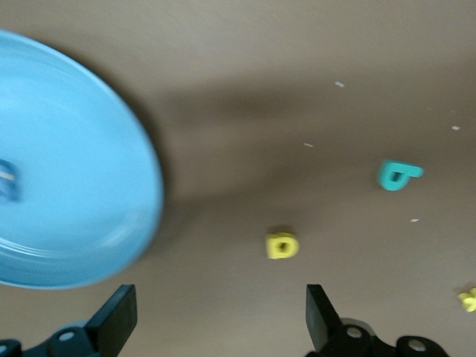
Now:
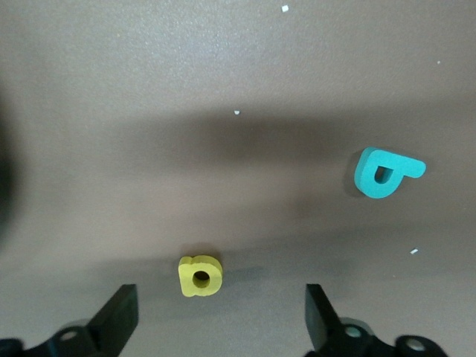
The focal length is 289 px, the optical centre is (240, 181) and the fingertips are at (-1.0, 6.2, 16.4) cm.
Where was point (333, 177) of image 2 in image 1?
[364, 177]
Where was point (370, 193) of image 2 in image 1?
[388, 187]
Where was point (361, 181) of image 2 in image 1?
[382, 180]
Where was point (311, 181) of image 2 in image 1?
[351, 181]
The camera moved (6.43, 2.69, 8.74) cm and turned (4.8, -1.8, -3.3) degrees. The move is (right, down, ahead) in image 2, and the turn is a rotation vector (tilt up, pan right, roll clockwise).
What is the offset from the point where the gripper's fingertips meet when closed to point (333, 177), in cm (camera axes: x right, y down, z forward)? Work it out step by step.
In image 1: (364, 177)
Lens distortion: small
Without the rotation = (364, 177) rotated by (-4.8, 1.8, 3.3) degrees = (375, 209)
Parallax in x = 375 - 333 = 42 px
Pixels from centre = 375 - 240 = 135 px
Depth = (focal length × move right - pixels from centre × move ahead) / parallax = (289 × 6.43 - 135 × 8.74) / 42 = (1858.27 - 1179.9) / 42 = 678.37 / 42 = 16.2 cm
Right of the camera = (x - centre x) × depth / focal length = (333 - 240) × 16.2 / 289 = 5.2 cm
Down from the camera = (y - centre y) × depth / focal length = (177 - 181) × 16.2 / 289 = -0.2 cm
From the fingertips = (right, down, depth) - fingertips = (5.2, -0.2, 16.2) - (-1.0, 6.2, 16.4) = (6.2, -6.4, -0.2) cm
Is that point where the fingertips would close? no
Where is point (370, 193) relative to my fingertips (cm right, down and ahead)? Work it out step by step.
In image 1: (388, 187)
Lens distortion: small, but the point shifts too little to triangulate reliably
Estimated depth ≈ 14.9 cm
Right of the camera = (x - centre x) × depth / focal length = (370 - 240) × 14.9 / 289 = 6.7 cm
Down from the camera = (y - centre y) × depth / focal length = (193 - 181) × 14.9 / 289 = 0.6 cm
From the fingertips = (right, down, depth) - fingertips = (6.7, 0.6, 14.9) - (-1.0, 6.2, 16.4) = (7.7, -5.6, -1.5) cm
Is that point where the fingertips would close? no
